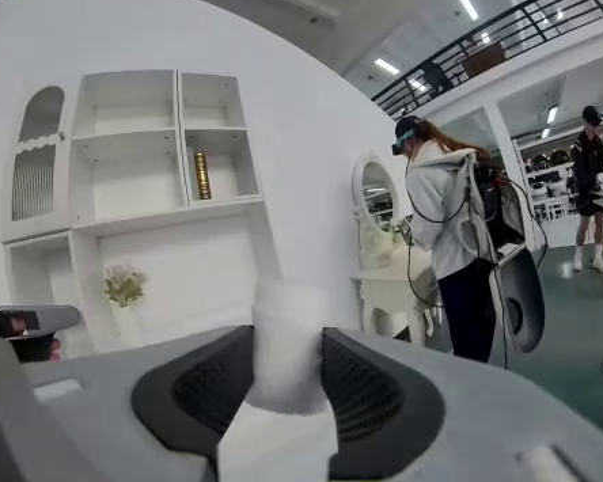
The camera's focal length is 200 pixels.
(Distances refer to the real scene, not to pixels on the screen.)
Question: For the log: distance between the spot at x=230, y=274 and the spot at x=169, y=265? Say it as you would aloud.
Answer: Twenty-seven centimetres.

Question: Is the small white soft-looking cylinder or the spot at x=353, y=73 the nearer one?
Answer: The small white soft-looking cylinder.

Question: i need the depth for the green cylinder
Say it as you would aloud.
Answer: Green cylinder not found.

